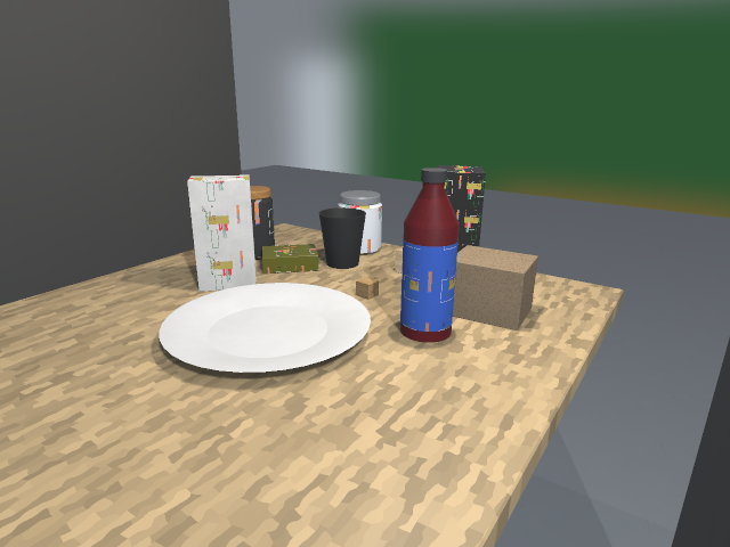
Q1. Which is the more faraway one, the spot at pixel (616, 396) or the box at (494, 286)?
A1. spot at pixel (616, 396)

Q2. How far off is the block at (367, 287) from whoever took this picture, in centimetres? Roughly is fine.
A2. 76

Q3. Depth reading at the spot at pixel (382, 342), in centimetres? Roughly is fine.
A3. 64

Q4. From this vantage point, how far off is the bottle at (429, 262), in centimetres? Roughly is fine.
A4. 61

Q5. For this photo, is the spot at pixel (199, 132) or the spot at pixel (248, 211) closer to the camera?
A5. spot at pixel (248, 211)

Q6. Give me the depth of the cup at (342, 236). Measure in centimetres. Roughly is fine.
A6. 87

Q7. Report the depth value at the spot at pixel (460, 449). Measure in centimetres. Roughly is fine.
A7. 45

